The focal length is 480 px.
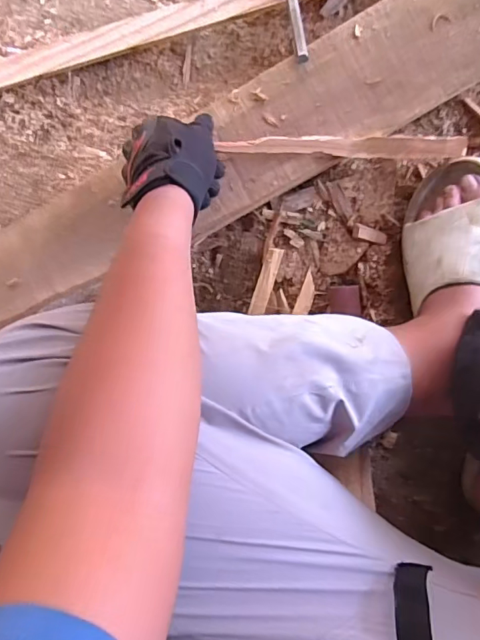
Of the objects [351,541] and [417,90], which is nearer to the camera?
[351,541]

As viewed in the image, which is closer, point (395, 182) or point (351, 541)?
point (351, 541)

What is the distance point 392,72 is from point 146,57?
301 mm

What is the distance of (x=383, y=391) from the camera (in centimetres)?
43.7

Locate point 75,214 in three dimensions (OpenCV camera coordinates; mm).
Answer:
(-193, -124, 560)

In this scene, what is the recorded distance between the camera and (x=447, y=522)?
64.9cm

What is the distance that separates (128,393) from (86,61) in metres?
0.487

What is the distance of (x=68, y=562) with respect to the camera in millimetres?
237

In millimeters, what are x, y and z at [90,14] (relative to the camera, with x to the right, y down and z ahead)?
(-190, -386, 606)

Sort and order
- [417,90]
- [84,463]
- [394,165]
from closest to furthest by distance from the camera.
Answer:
1. [84,463]
2. [417,90]
3. [394,165]

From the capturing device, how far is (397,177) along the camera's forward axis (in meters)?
0.581

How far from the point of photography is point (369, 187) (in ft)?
1.909

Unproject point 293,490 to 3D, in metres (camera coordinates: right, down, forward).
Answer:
(0.043, 0.138, 0.387)

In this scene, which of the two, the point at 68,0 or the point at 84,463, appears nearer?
the point at 84,463

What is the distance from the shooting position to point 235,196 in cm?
55.2

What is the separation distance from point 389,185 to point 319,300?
16.2 centimetres

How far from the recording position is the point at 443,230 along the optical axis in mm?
517

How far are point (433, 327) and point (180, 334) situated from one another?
0.258 m

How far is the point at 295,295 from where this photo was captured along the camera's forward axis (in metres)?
0.605

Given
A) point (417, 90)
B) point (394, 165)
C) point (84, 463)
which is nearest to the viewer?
point (84, 463)

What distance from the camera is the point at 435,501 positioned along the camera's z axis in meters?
0.651

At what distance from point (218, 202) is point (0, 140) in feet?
1.021

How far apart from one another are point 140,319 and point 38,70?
449mm
